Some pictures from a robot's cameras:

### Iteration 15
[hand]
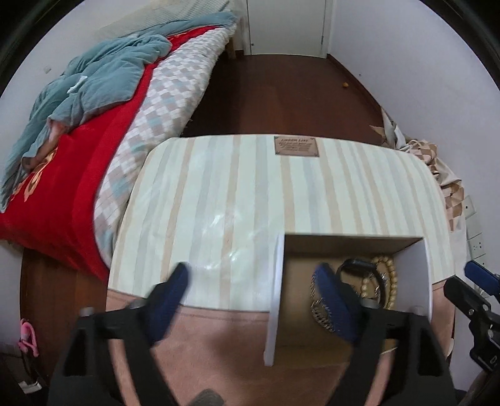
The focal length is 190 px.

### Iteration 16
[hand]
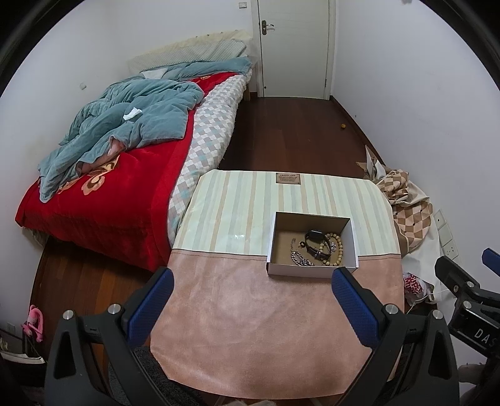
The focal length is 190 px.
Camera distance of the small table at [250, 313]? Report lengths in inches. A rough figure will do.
14 in
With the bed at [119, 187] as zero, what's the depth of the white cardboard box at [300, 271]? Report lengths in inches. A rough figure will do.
-6 in
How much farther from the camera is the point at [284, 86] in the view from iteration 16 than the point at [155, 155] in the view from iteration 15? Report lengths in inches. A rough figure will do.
67 in
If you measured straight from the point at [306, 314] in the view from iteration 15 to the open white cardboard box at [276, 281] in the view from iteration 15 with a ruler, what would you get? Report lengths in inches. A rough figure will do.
4 in
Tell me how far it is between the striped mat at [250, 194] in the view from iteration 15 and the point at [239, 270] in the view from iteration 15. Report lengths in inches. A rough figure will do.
4 in
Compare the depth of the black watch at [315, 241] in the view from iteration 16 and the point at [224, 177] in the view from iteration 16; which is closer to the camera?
The black watch at [315, 241] in the view from iteration 16
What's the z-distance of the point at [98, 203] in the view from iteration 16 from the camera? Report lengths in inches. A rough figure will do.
20 in
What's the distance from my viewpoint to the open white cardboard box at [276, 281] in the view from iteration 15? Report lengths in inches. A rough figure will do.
6 in
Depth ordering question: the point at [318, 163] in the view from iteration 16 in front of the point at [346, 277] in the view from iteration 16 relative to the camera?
No
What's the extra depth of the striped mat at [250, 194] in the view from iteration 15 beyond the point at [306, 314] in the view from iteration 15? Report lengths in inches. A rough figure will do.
3 in
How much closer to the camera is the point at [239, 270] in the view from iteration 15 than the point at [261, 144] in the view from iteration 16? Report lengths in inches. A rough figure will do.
49 in
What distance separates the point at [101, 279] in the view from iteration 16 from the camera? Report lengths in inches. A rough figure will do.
33 in
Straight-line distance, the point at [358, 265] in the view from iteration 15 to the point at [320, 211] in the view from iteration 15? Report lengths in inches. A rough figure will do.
4 in
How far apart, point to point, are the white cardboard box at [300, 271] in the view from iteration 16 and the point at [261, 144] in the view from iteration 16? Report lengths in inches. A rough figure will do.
51 in
